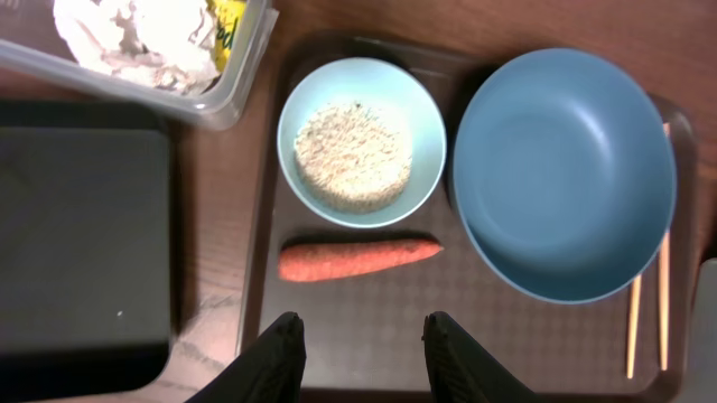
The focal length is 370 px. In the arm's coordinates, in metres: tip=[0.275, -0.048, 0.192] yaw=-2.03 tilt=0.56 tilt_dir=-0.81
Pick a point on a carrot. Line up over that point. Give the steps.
Carrot: at (312, 262)
Where the gripper would land: (309, 262)
Gap right in the picture ≈ 0.002 m
Gap up in the picture ≈ 0.001 m
Picture right, in the arm's axes = (cos(yaw), sin(yaw)) = (cos(-2.03), sin(-2.03)) = (-0.443, -0.896)
Picture up, in the arm's axes = (-sin(yaw), cos(yaw)) = (0.896, -0.443)
Move = gap right × picture right + gap up × picture up = 0.002 × (-0.443, -0.896) + 0.001 × (0.896, -0.443) = (0.000, -0.002) m
New position = tip + move = (0.275, -0.048) + (0.000, -0.002) = (0.275, -0.050) m
Length of the move = √(0.000² + (-0.002)²) = 0.002 m
Lined up before the move (within 0.02 m)? 0.002 < 0.02, so yes
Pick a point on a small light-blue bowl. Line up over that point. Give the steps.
Small light-blue bowl: at (362, 80)
Where the gripper would land: (309, 262)
Gap right in the picture ≈ 0.036 m
Gap up in the picture ≈ 0.137 m
Picture right, in the arm's axes = (cos(yaw), sin(yaw)) = (cos(-2.03), sin(-2.03)) = (-0.443, -0.896)
Picture up, in the arm's axes = (-sin(yaw), cos(yaw)) = (0.896, -0.443)
Move = gap right × picture right + gap up × picture up = 0.036 × (-0.443, -0.896) + 0.137 × (0.896, -0.443) = (0.107, -0.093) m
New position = tip + move = (0.275, -0.048) + (0.107, -0.093) = (0.382, -0.141) m
Length of the move = √(0.107² + (-0.093)²) = 0.142 m
Lined up before the move (within 0.02 m)? 0.142 ≥ 0.02, so no
